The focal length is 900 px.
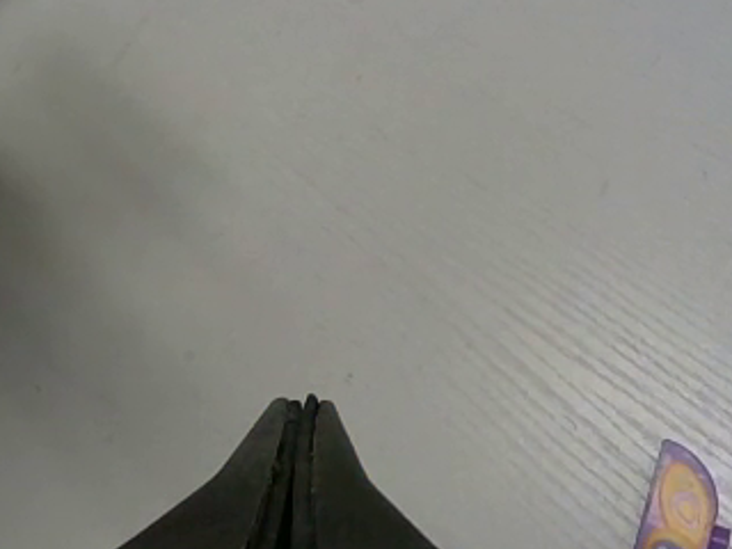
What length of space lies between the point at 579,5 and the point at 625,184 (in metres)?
0.081

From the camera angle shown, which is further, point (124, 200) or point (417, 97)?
point (124, 200)

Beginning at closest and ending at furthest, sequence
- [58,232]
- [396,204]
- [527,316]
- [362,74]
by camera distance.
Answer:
1. [527,316]
2. [396,204]
3. [362,74]
4. [58,232]

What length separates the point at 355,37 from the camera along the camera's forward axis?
391 mm

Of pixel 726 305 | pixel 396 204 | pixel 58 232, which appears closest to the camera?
pixel 726 305

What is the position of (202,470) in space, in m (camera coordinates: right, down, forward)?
(-0.063, 0.076, 0.342)

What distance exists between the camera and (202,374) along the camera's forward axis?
35.8 centimetres

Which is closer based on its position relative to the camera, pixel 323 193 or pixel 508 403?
pixel 508 403

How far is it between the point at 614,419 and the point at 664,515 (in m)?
0.050

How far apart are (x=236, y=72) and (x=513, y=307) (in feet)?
0.569

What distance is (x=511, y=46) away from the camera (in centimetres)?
36.2

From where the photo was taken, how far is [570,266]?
321mm

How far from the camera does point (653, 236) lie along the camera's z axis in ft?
1.033

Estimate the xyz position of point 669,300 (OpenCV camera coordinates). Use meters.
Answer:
(0.102, 0.009, 0.305)

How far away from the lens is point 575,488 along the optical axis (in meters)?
0.293

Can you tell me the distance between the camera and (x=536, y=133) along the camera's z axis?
1.132ft

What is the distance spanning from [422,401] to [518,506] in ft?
0.166

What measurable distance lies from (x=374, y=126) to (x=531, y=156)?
0.068 metres

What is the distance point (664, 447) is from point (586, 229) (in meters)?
0.092

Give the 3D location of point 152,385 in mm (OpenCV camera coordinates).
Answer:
(-88, 46, 364)

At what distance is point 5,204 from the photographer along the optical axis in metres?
0.429

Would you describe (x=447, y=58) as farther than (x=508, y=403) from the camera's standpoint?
Yes

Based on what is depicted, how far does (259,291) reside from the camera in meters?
0.362
